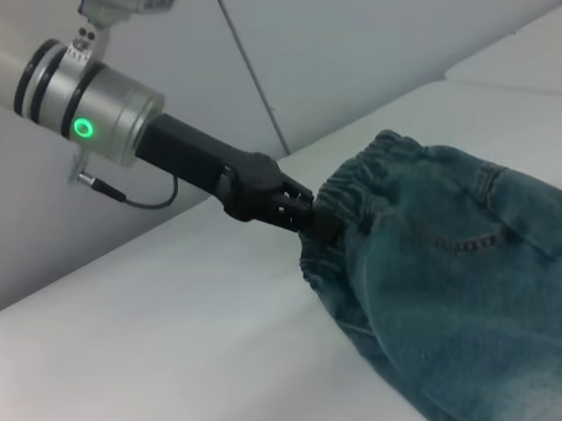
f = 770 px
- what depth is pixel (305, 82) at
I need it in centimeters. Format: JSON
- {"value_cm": 85.1}
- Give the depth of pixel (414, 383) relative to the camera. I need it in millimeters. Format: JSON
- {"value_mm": 419}
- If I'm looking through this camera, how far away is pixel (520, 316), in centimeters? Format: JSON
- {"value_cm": 43.2}
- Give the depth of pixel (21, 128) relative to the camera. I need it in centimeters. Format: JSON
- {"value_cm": 76.7}
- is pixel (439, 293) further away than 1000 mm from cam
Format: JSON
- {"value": false}
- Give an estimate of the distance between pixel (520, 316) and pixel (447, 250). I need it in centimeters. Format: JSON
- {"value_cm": 8.3}
